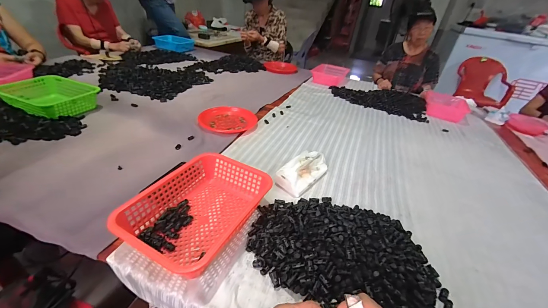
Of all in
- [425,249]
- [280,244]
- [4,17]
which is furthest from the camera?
[4,17]

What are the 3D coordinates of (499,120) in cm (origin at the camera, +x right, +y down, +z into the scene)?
(119.9, -17.8, 129.9)

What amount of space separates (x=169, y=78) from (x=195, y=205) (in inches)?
32.32

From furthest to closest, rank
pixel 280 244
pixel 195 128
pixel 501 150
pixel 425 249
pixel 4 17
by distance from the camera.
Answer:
pixel 4 17 > pixel 501 150 > pixel 195 128 > pixel 425 249 > pixel 280 244

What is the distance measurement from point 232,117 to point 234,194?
0.428m

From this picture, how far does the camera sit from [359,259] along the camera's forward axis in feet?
1.562

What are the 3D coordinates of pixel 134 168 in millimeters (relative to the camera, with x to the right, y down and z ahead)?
(-392, 41, 687)

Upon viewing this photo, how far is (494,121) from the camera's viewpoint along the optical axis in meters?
1.319

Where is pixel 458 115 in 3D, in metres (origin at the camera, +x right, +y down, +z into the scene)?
(0.962, -0.201, 1.274)

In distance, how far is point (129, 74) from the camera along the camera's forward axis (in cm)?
113.4

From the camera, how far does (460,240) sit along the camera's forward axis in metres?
0.601

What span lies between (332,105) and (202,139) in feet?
2.338

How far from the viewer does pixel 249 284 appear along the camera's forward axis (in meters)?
0.460

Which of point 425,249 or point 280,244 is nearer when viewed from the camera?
point 280,244

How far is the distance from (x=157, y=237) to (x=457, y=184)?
87.5cm

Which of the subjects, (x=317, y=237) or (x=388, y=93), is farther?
(x=388, y=93)

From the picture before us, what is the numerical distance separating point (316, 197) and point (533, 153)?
108.1 centimetres

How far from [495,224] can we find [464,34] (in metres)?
2.177

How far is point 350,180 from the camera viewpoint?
29.37 inches

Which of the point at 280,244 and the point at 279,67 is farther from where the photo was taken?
the point at 279,67

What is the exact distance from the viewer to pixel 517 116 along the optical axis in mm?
1301

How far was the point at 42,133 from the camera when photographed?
74.0 cm

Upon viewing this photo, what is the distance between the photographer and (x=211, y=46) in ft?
7.424
